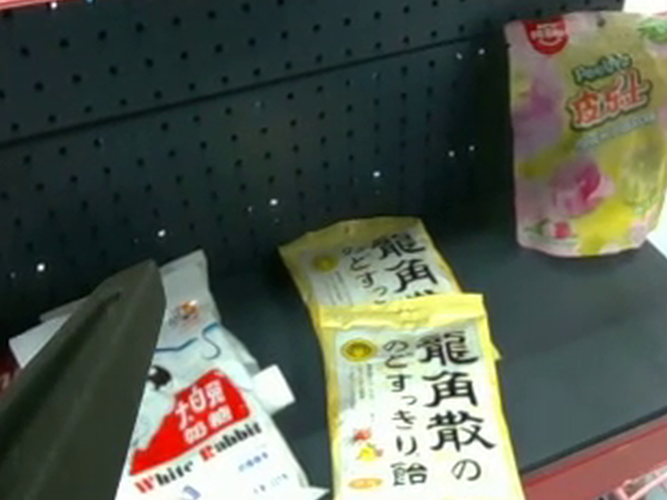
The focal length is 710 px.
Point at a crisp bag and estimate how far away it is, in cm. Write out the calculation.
Pixel: (603, 63)
Edge pixels: (602, 14), (602, 252)
Span in the image = 252 - 14 = 238 px
Real span ~ 20.1 cm
Depth = focal length * real span / span in the image = 710 * 20.1 / 238 = 60.0 cm
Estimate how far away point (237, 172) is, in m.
0.584
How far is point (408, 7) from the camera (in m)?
0.551
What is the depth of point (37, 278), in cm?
57.6
